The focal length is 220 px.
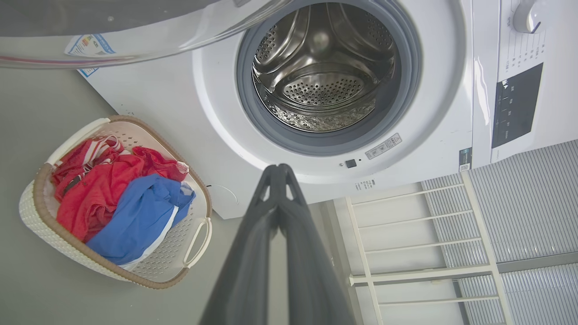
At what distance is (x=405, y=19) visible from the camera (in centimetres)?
34.7

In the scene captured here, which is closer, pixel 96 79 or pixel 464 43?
pixel 464 43

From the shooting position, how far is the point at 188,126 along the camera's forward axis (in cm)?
51.3

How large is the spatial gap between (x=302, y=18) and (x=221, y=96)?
1.377 feet

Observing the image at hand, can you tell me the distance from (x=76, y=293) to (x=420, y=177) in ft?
2.474

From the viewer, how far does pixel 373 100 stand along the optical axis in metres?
0.487

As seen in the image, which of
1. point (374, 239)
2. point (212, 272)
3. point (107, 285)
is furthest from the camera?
point (374, 239)

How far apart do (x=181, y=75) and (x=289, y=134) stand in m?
0.264

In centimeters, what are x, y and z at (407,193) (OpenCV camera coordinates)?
(102.7, 32.3, 187.3)

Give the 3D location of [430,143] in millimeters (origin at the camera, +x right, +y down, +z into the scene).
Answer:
(305, -27, 466)

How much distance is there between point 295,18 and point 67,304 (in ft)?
2.870

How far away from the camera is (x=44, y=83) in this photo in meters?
0.421

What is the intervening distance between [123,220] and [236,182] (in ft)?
0.948

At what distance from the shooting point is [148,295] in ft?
1.637

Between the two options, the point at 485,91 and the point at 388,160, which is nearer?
the point at 485,91

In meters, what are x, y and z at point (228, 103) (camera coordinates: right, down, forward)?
(-0.129, -0.116, 0.484)

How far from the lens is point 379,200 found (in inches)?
77.18

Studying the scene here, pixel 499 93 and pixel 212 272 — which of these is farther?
pixel 212 272

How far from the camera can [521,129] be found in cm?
44.0

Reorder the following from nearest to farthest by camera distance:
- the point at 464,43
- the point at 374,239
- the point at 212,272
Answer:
the point at 464,43 → the point at 212,272 → the point at 374,239

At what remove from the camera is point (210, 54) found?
421 millimetres

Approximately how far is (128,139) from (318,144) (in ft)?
1.373

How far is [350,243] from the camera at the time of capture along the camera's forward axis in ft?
7.067
